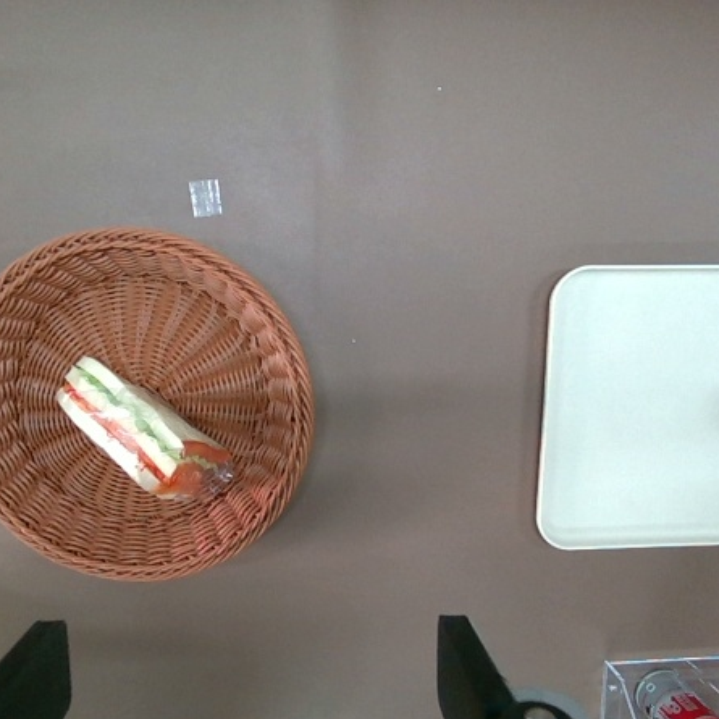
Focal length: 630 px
the basket located at (16, 503) L/R - left
